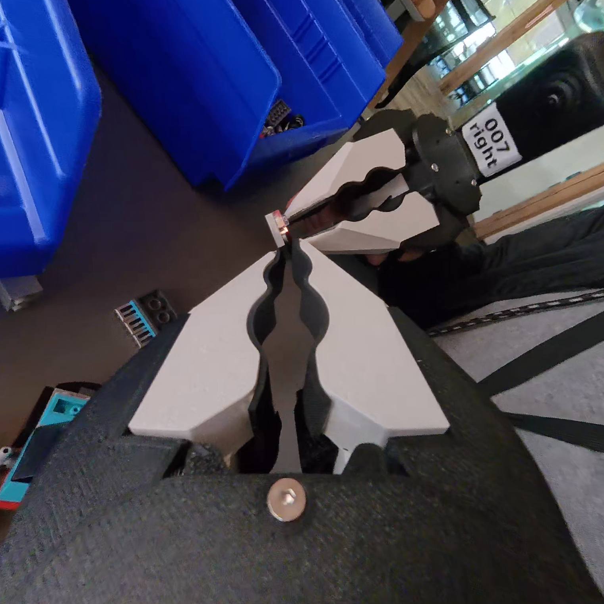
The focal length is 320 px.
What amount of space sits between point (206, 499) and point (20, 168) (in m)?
0.123

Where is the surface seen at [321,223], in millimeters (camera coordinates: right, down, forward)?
(14, -63, 249)

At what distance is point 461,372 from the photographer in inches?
3.14

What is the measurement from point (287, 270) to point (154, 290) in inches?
4.63

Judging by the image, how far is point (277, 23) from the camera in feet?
0.982

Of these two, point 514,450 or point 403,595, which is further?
point 514,450

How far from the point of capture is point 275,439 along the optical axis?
20.0cm

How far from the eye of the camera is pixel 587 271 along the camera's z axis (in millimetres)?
262

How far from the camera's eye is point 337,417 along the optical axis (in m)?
0.071

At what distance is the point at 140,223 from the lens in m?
0.184

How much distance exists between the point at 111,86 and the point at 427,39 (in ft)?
6.625

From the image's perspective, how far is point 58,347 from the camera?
0.453 ft

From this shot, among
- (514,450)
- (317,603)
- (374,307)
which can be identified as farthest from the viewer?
(374,307)

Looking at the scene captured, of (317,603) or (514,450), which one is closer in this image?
(317,603)

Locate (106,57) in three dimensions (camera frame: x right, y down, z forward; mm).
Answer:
(-127, -159, 190)

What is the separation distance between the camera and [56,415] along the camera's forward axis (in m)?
0.107

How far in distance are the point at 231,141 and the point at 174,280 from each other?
89 mm

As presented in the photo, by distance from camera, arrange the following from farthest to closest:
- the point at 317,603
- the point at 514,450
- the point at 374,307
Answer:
1. the point at 374,307
2. the point at 514,450
3. the point at 317,603

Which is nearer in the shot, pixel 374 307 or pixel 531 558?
pixel 531 558

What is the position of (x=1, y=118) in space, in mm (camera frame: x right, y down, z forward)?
(-105, -64, 102)

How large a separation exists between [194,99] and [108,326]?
136 millimetres

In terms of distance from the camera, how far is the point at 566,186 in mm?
3491

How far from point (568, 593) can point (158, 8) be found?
0.250 meters
